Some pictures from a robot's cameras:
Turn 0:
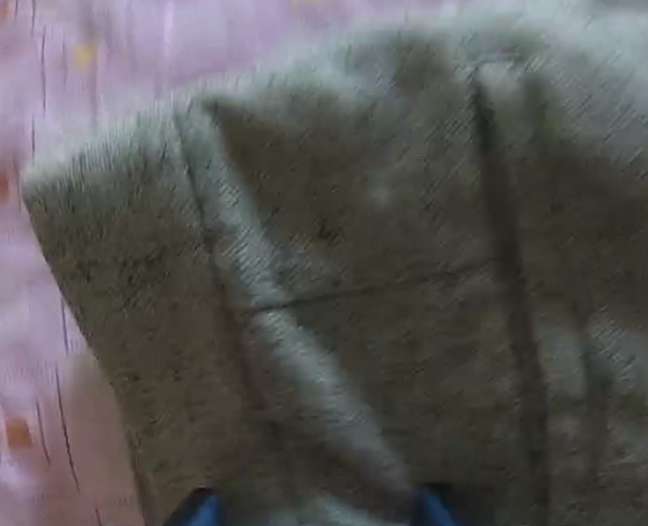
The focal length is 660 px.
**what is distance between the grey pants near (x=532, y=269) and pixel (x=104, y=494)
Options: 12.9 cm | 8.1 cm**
12.9 cm

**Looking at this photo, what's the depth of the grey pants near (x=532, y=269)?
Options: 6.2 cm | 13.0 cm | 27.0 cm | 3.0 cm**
13.0 cm

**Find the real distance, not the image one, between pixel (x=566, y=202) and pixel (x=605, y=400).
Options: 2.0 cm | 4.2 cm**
4.2 cm

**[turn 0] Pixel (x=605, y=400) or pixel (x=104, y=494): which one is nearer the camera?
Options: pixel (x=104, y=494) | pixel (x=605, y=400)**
pixel (x=605, y=400)

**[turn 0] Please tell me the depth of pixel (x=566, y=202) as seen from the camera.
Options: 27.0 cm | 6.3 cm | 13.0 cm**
13.0 cm

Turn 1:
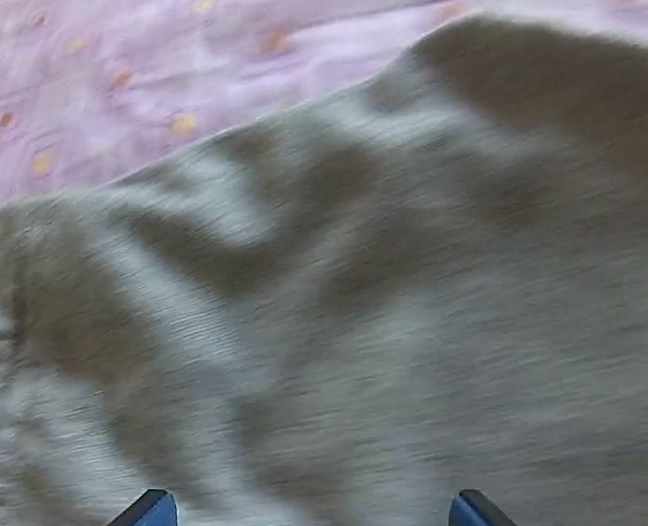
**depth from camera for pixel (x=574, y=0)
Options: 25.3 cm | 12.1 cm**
25.3 cm

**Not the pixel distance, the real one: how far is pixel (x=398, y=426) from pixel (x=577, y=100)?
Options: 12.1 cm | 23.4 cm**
12.1 cm

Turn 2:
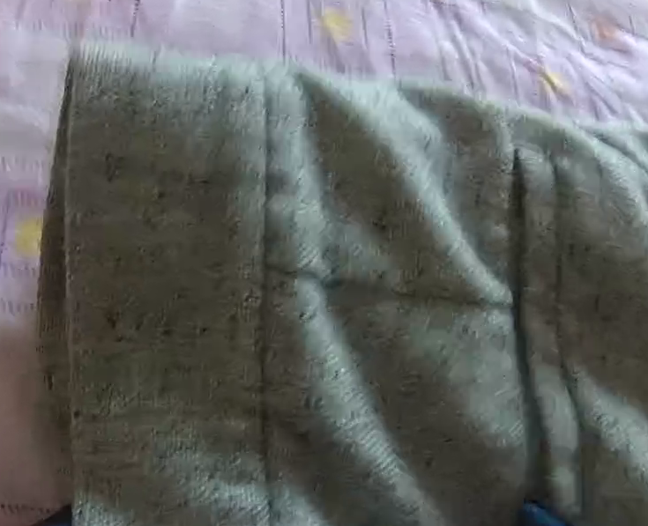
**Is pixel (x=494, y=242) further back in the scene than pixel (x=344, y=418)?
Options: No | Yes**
Yes

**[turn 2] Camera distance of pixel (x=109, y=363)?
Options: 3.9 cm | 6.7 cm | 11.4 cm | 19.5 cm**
11.4 cm

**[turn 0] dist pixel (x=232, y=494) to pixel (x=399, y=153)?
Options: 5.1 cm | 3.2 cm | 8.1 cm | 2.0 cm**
8.1 cm

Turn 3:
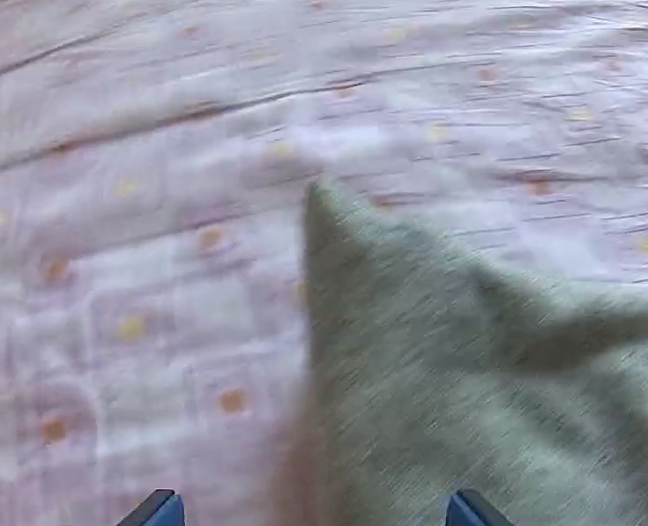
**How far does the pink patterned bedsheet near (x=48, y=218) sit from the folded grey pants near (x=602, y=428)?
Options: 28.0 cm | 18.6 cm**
28.0 cm

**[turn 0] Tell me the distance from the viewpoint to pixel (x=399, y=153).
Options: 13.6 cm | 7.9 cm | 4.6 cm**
13.6 cm

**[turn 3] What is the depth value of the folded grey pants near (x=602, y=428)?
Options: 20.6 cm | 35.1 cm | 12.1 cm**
20.6 cm

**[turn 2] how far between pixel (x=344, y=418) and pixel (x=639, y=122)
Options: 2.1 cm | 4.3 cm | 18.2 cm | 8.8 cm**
18.2 cm

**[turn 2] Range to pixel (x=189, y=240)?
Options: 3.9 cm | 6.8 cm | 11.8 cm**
11.8 cm

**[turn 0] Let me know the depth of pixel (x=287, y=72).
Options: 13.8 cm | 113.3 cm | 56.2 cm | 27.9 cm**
13.8 cm

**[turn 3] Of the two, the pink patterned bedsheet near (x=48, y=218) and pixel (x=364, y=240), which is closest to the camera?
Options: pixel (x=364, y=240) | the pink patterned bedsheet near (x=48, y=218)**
pixel (x=364, y=240)

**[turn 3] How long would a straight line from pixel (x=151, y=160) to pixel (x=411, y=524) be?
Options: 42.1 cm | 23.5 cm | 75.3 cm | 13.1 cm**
23.5 cm

